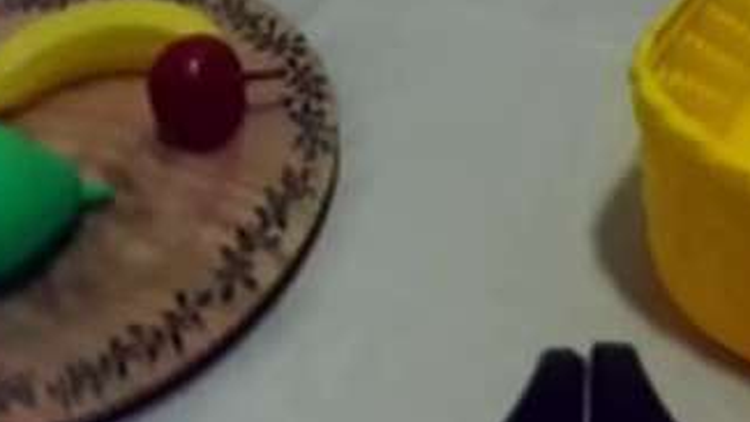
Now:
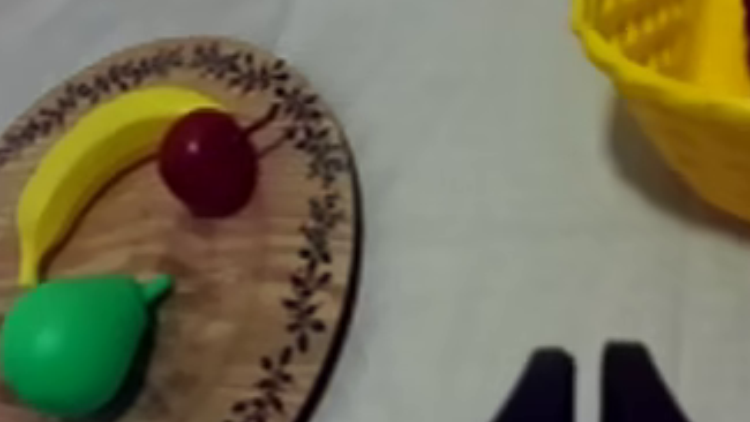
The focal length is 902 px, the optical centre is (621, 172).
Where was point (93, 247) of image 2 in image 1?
[46, 128]
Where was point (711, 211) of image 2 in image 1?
[679, 320]
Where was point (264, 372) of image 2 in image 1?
[174, 305]
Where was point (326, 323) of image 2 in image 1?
[259, 283]
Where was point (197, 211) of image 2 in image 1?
[165, 133]
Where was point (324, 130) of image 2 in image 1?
[321, 110]
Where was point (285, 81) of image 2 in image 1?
[299, 55]
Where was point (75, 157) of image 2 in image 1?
[68, 36]
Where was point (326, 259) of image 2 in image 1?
[281, 225]
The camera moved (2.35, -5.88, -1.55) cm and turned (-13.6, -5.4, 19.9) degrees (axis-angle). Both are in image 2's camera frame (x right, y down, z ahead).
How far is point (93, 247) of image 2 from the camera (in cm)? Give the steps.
Match in image 1: (46, 128)
Lens distortion: too large to triangulate
Estimated depth ≈ 41.1 cm
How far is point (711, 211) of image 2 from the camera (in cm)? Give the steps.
Match in image 1: (679, 320)
Lens distortion: small
Without the rotation = (679, 320) rotated by (13.6, 5.4, -19.9) degrees = (773, 66)
Parallax in y = 66 - 211 = -145 px
Pixels from centre = 66 - 172 = -106 px
Depth = (focal length · move down - pixels from centre · move ahead) / parallax = (902 · (-5.88) - (-106) · (-1.55)) / (-145) = (-5303.76 - 164.3) / (-145) = -5468.06 / (-145) = 37.7 cm
